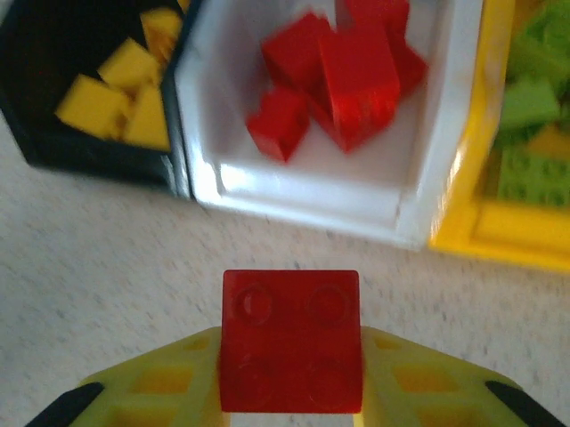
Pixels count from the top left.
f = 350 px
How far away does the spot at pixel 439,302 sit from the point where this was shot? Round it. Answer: 18cm
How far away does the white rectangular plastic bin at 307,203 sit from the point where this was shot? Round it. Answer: 17cm
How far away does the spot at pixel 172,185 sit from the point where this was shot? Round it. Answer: 19cm
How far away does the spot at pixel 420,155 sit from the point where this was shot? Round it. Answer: 16cm
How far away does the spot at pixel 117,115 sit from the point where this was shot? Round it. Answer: 21cm
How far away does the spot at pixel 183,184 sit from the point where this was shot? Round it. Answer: 19cm
